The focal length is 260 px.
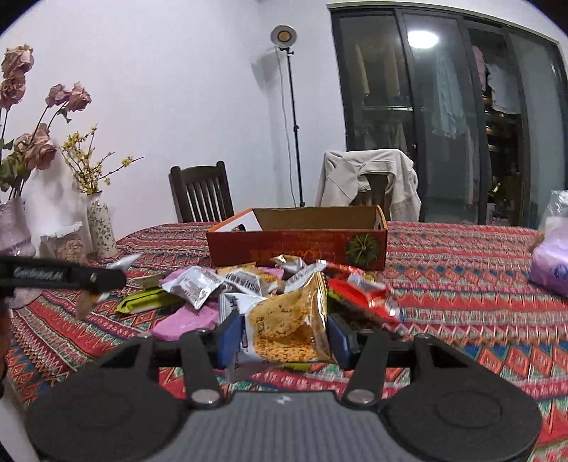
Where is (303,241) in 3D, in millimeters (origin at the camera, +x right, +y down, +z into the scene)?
(29, -25, 423)

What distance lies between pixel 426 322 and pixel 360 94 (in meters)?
2.046

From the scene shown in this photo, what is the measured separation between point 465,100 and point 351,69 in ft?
3.269

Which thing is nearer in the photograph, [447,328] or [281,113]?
[447,328]

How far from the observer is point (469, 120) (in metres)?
1.581

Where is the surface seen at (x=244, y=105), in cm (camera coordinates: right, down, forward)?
(-27.0, -99.4, 152.6)

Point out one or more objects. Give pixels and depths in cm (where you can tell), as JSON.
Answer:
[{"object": "purple plastic bag", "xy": [554, 259]}, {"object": "jar", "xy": [66, 245], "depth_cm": 50.3}, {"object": "lamp stand", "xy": [294, 122], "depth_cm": 165.5}, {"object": "open orange cardboard box", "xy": [296, 245], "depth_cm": 43.0}, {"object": "jacket", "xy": [344, 177], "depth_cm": 128.5}]

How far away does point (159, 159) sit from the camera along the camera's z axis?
93.7 centimetres

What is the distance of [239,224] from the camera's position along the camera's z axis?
0.586 meters

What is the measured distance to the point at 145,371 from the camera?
64 mm

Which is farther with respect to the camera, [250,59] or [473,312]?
[250,59]

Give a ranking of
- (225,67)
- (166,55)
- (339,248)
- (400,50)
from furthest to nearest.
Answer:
(400,50) → (225,67) → (166,55) → (339,248)

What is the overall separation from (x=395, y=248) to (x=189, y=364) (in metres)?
0.496

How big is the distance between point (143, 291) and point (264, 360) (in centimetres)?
31.3

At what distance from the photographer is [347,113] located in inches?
69.48

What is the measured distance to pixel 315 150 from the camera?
6.125 ft

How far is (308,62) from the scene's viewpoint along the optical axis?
5.335ft

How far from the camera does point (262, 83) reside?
67.70 inches
